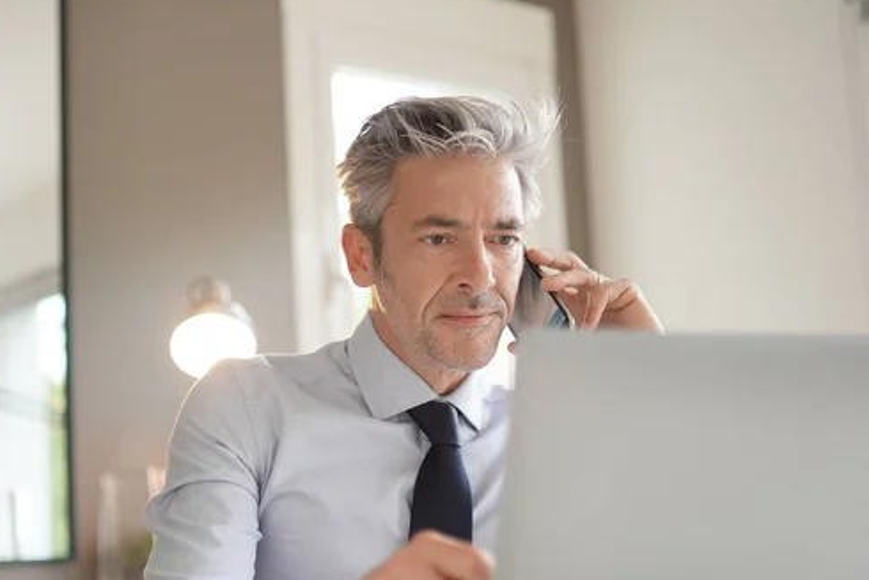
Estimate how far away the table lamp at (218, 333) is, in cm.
235.7
